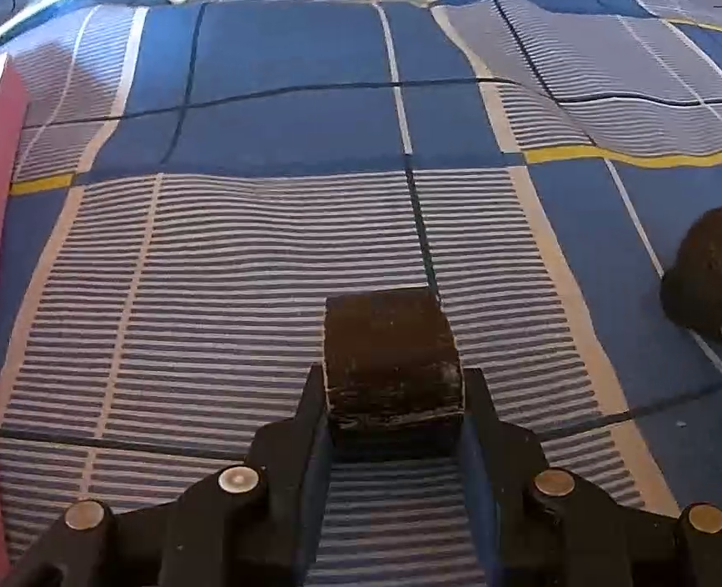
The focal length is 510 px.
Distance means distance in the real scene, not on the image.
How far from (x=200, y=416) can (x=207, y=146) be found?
0.375ft

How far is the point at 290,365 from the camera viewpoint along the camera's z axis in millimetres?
131

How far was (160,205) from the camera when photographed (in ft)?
0.56

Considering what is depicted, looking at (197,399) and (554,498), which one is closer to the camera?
(554,498)

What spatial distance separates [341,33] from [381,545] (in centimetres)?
22.7

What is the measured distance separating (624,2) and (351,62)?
0.22m

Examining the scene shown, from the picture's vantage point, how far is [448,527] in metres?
0.10

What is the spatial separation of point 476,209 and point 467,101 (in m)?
0.07

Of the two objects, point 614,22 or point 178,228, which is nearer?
point 178,228

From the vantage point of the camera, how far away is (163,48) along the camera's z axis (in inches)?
9.03

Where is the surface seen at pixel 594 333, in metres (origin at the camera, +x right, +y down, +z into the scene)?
(0.065, 0.012, 0.133)

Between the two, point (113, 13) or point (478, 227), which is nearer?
point (478, 227)

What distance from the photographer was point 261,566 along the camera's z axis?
2.67 inches

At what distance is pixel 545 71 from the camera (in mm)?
224

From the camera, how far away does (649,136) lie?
0.19 m

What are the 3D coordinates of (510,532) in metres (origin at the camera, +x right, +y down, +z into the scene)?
(0.022, 0.037, 0.071)

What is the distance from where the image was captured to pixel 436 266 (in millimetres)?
152

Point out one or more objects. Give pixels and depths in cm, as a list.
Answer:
- blue checked bedspread [315, 102]: 20.5 cm
